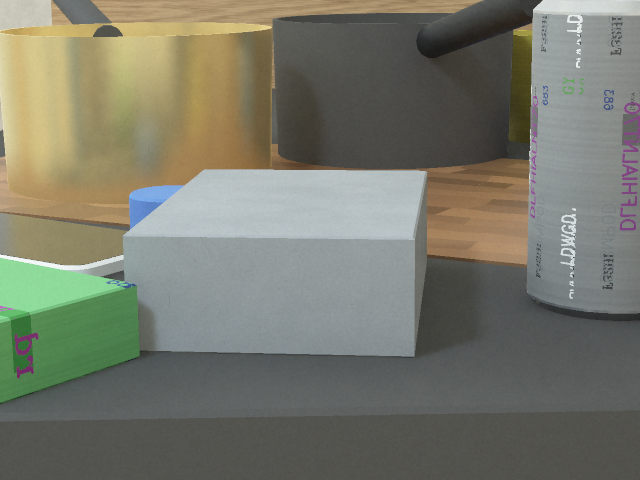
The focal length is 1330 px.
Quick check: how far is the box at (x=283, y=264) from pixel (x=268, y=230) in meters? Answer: 0.015
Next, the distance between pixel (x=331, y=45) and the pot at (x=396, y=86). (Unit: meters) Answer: 0.051
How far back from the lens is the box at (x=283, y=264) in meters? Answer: 0.469
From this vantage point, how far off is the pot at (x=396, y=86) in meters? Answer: 0.869
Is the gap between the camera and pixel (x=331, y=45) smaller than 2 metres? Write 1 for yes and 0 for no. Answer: 1
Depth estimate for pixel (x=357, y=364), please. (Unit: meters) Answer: 0.465
